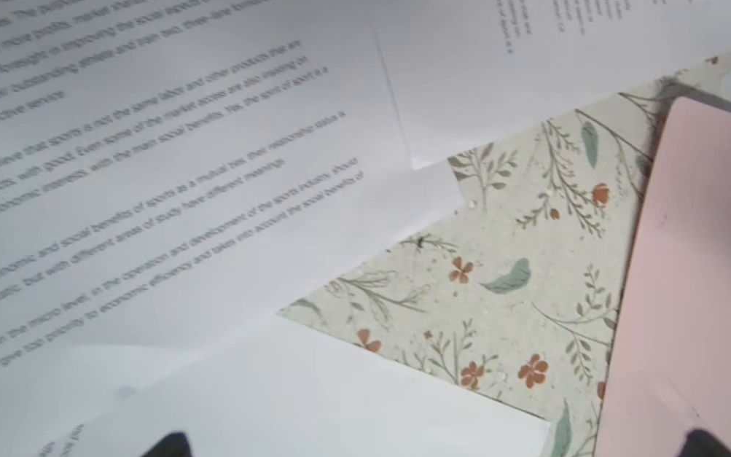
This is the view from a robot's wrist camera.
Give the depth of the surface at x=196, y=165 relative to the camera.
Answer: 197mm or so.
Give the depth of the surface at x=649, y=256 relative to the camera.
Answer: 260mm or so.
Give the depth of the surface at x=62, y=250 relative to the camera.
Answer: 191mm or so.
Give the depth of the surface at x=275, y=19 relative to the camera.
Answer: 195mm or so.
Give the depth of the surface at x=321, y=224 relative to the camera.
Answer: 212mm or so.
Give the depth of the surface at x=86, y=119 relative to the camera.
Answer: 186mm or so.
